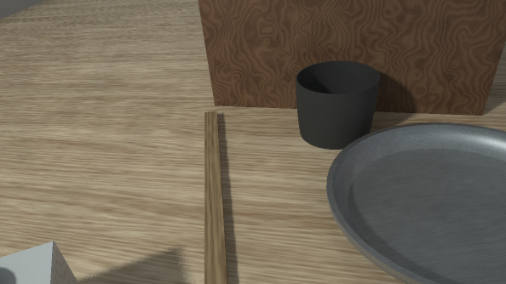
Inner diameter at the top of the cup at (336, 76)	7 cm
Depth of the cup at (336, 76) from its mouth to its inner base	5 cm
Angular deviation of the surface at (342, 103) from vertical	1°
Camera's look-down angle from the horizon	32°
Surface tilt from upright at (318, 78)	1°
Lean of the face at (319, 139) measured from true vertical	6°
